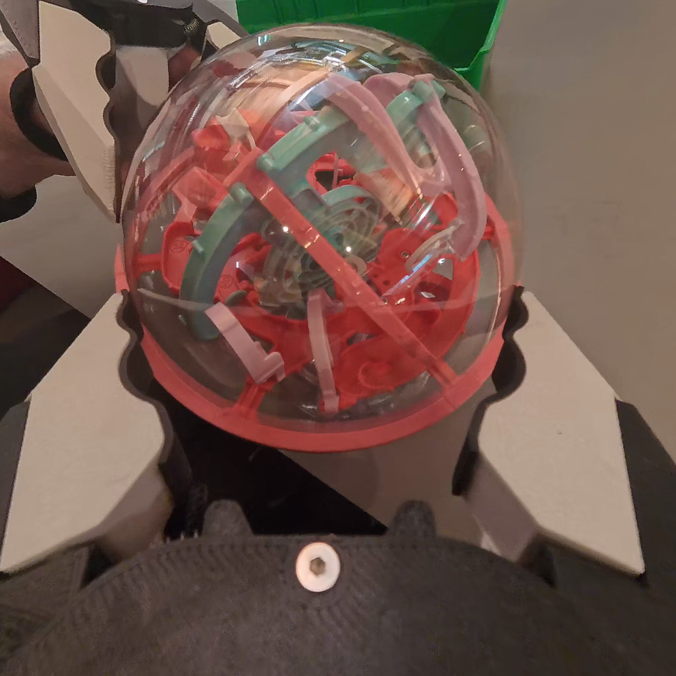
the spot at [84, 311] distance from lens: 30.1 cm
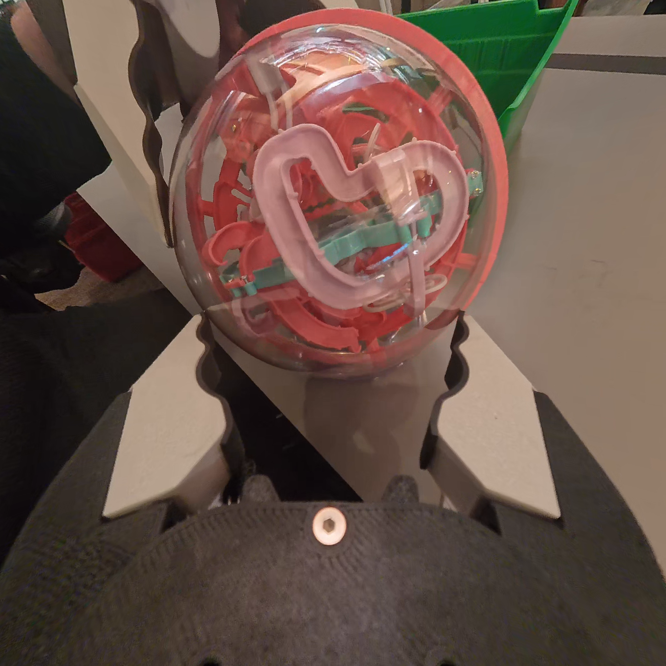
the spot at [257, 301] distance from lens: 10.4 cm
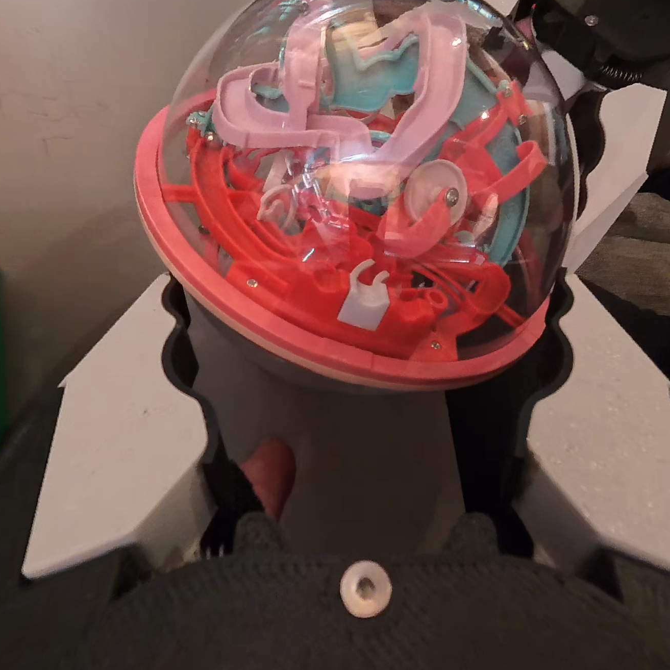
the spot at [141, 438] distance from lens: 7.7 cm
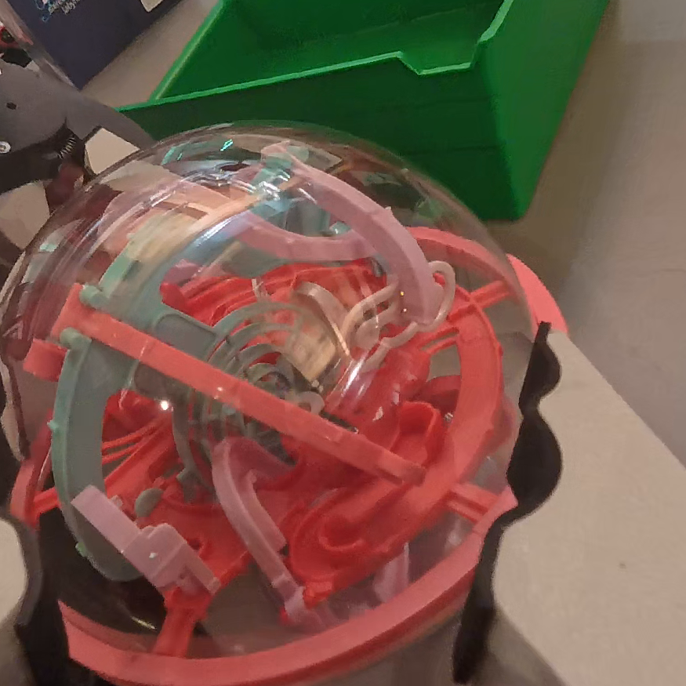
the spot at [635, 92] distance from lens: 34.2 cm
